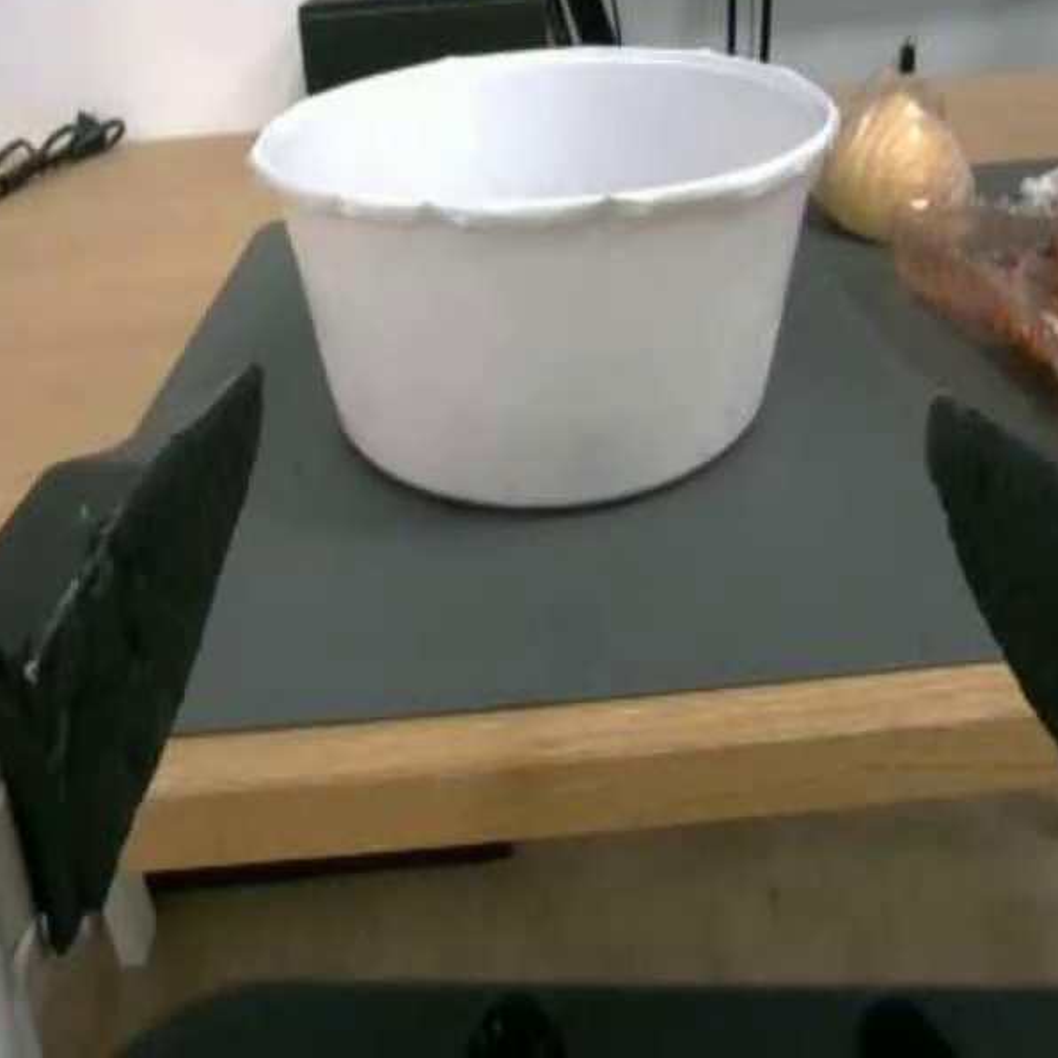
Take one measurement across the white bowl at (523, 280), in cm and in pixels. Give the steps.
Real span ≈ 18.0 cm
Endpoints: (306, 297), (794, 259)
Apparent span = √((794 − 306)² + (297 − 259)²) = 489 px
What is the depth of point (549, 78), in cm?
44.3
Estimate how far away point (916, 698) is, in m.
0.244
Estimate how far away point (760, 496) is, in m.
0.319
